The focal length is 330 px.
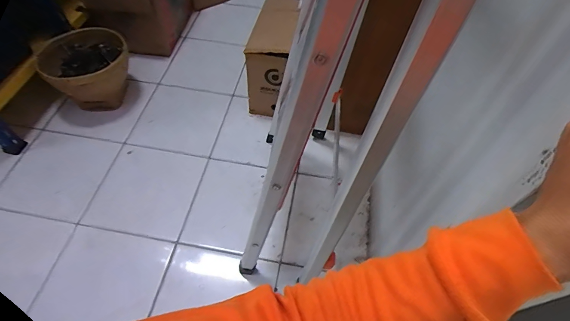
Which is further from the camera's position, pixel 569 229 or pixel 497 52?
pixel 497 52

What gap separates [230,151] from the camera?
3.725ft

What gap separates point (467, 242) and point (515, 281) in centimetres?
3.5

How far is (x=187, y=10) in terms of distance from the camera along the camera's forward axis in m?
1.494

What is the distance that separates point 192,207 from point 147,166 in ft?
0.689

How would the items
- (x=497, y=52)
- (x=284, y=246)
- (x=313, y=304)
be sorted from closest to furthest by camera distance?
(x=313, y=304) → (x=497, y=52) → (x=284, y=246)

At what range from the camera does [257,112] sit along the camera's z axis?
3.966 feet

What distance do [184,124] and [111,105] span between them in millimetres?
275

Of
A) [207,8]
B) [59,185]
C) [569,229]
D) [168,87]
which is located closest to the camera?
[569,229]

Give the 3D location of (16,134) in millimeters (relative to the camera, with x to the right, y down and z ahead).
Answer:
(-838, -80, 1040)

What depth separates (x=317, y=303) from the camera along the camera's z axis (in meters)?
0.285

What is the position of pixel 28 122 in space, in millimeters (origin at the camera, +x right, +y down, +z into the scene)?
(-838, -124, 1091)

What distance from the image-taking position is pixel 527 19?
369mm

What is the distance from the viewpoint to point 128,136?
1.140 meters

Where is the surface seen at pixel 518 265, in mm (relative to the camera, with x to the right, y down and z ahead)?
(143, 64, 204)

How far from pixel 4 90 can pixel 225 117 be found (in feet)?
2.110

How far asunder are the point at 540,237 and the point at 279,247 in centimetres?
79.7

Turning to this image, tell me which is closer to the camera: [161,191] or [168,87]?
[161,191]

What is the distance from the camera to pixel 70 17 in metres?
1.238

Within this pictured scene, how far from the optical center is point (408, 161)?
2.353 feet

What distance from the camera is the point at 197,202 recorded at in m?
1.027

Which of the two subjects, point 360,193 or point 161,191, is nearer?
point 360,193

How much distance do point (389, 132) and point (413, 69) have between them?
8.4 cm
